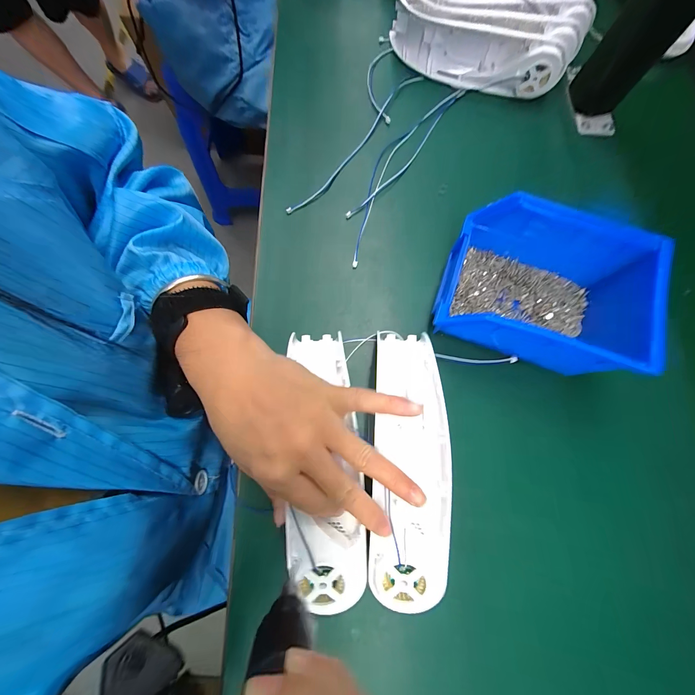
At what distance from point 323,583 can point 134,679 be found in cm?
10.0

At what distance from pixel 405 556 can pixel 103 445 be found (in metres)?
0.195

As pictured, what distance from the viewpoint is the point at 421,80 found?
1.131 feet

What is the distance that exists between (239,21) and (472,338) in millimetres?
696

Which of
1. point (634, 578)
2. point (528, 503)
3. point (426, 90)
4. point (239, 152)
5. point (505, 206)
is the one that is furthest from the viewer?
point (239, 152)

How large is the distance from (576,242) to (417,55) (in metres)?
0.299

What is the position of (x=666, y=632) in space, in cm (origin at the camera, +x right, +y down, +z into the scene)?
(36.4, 32.5, 33.7)

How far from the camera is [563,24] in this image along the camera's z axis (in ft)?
1.008

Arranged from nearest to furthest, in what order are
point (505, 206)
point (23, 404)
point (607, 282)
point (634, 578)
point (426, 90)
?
1. point (23, 404)
2. point (505, 206)
3. point (607, 282)
4. point (426, 90)
5. point (634, 578)

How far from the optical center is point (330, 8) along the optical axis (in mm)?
377

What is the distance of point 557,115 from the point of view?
34.1 cm

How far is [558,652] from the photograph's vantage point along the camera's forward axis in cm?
35.1

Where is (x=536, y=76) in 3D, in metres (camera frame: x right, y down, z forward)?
(0.203, -0.291, 0.317)

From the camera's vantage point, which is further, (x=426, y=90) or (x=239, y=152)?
(x=239, y=152)

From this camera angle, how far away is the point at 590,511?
1.455 feet

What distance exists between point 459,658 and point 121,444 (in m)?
0.472

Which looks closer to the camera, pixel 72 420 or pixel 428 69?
pixel 72 420

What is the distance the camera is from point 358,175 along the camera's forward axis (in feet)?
1.029

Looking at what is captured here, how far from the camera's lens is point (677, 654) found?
1.059 feet

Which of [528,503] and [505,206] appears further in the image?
[528,503]

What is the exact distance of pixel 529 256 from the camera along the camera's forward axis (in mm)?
264

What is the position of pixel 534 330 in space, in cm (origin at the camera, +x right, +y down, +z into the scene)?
(12.7, -1.2, 20.0)

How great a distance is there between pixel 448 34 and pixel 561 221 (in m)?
0.256
